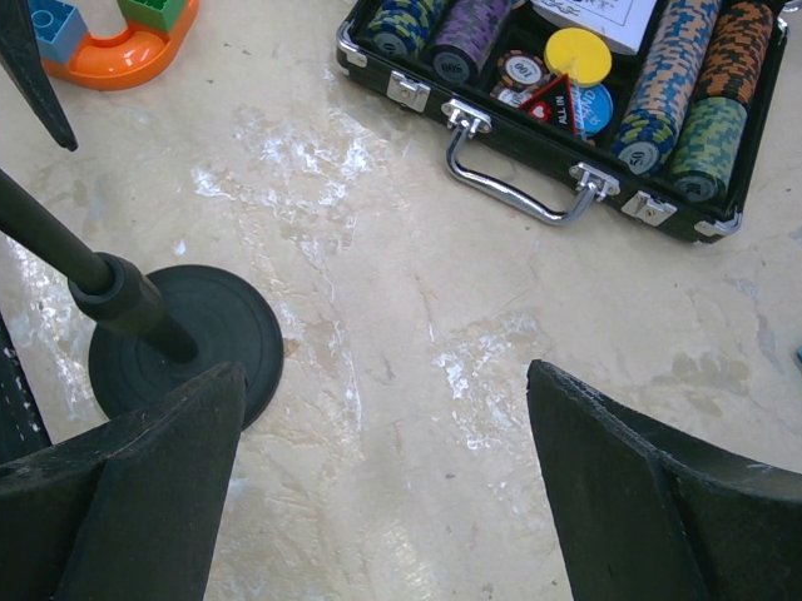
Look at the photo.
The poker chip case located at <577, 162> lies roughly 27.5 cm from the fingertips.
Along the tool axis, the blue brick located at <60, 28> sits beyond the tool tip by 27.1 cm.
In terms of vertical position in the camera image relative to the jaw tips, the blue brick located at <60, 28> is further up.
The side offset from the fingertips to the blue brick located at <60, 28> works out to 20.1 cm to the left.
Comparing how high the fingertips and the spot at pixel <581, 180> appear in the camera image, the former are lower.
